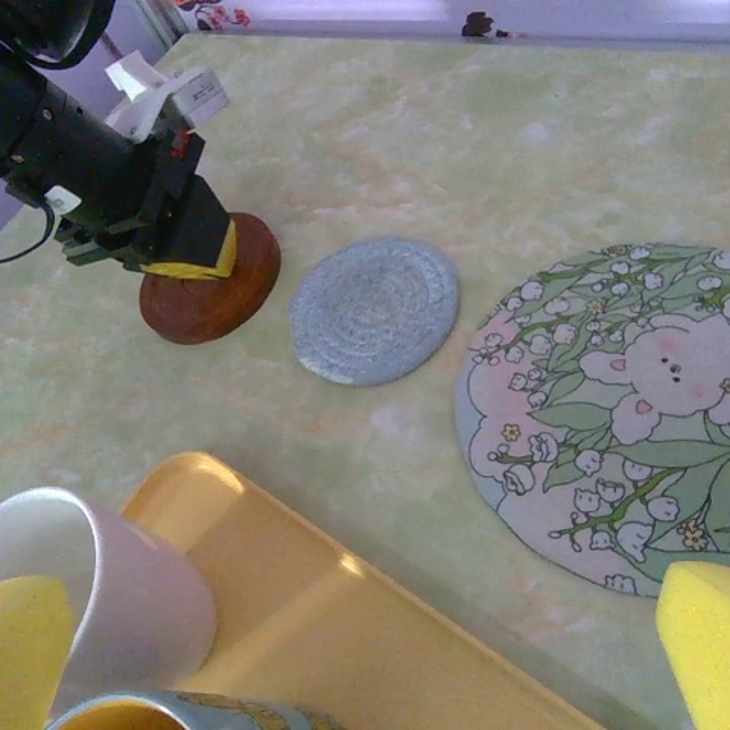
Prompt: Gripper needs to go left or right to reach the round teal bear-print coaster at pixel [647, 388]?
Response: right

Prompt: What forward advance puts the fingertips level with the white cup (cm)? Just the number.
Response: 9.8

Prompt: What about the brown wooden coaster at pixel [190, 311], within 16 cm of the jaw tips?
Response: No.

Prompt: Is the gap between the fingertips and the grey woven coaster at pixel [373, 311] smaller than 67 cm?
Response: Yes.

Prompt: sideways offset the white cup vs gripper
I need it in cm. Just the number. Count right as positive.
Response: -8.3

